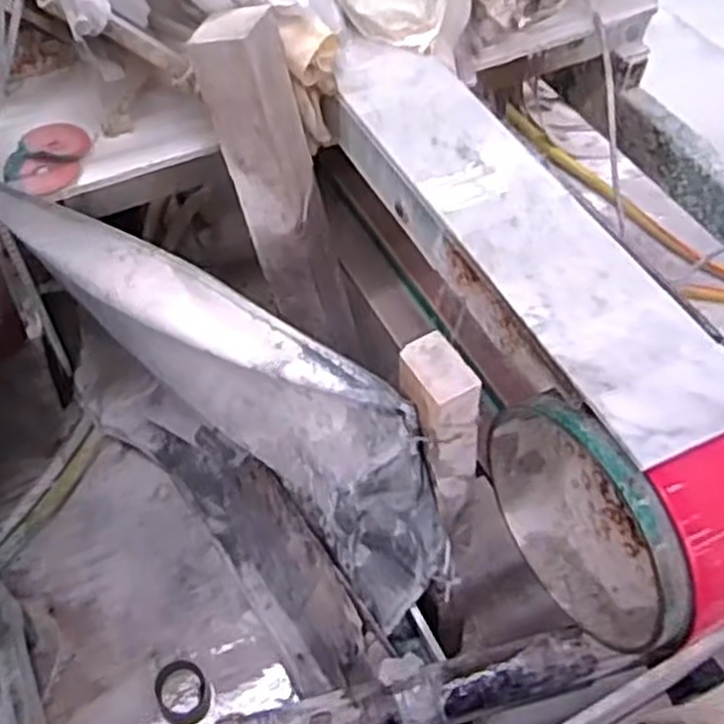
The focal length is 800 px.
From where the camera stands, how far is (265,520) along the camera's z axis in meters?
1.296

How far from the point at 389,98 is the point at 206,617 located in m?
0.872

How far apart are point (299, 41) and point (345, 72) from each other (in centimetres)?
8.3

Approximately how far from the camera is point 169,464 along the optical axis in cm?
143.9

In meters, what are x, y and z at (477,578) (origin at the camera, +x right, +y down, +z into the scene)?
(0.192, 0.369, 1.411)

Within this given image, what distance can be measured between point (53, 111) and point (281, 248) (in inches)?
13.90

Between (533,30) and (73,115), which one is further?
(533,30)

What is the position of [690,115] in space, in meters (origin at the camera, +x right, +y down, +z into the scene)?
(1.031, -0.786, 2.634)

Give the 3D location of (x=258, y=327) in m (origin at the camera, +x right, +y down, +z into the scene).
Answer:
(-0.120, -0.040, 0.897)

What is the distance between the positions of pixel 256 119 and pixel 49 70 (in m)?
0.369

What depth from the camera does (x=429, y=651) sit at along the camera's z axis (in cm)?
109.7

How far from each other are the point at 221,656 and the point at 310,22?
0.961 meters

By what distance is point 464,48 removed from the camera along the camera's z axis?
3.614 ft

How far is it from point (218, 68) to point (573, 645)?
78.1 centimetres

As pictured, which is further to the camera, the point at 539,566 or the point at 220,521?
the point at 220,521

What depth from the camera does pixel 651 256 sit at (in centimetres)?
196.9

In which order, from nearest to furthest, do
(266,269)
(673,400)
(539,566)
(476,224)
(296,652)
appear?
(673,400) → (476,224) → (539,566) → (266,269) → (296,652)

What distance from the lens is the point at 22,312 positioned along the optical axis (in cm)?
158.7

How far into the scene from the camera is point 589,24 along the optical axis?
1.194m

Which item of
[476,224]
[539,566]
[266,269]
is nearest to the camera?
[476,224]

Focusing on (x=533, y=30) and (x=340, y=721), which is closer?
(x=340, y=721)

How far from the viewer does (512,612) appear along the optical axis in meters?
1.400

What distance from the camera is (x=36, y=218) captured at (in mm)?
914
